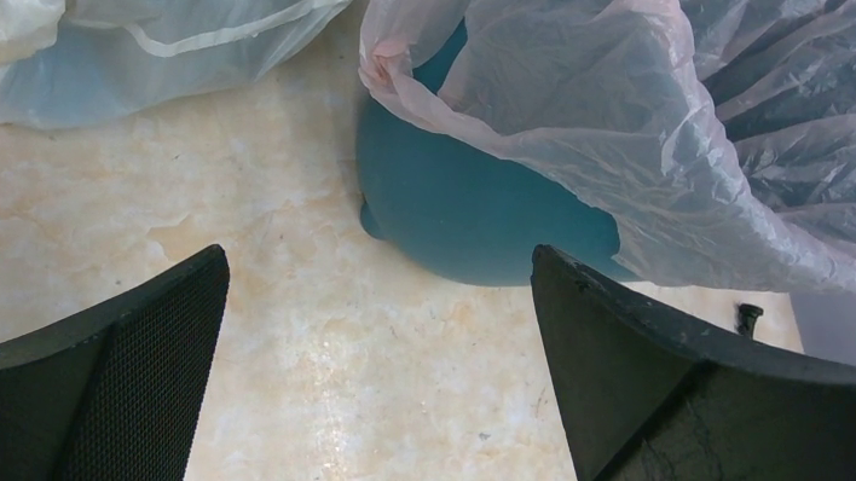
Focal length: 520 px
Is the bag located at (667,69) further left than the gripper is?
No.
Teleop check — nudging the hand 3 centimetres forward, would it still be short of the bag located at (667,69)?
Yes.
